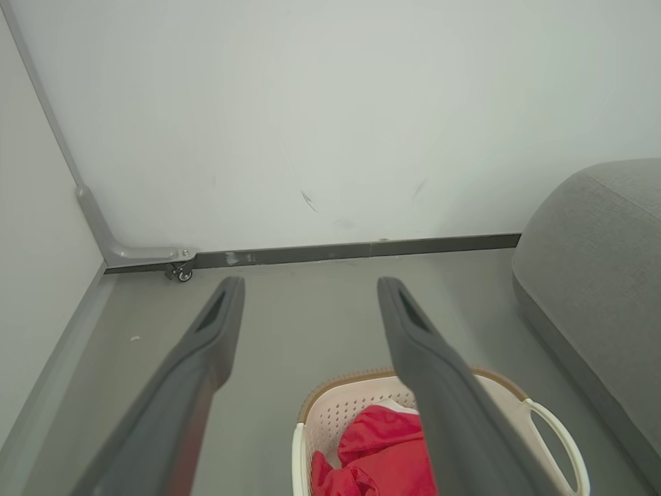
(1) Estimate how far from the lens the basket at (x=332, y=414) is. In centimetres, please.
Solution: Roughly 46.1 centimetres.
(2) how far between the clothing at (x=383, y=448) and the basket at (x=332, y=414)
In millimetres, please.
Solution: 81 millimetres
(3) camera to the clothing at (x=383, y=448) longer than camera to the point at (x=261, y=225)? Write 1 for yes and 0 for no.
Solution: 0
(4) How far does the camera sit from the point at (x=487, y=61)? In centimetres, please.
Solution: I'd say 68.5 centimetres.
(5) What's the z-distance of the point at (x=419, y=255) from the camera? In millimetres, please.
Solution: I'd estimate 941 millimetres.
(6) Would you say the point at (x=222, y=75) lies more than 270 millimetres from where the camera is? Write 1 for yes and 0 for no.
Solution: 1
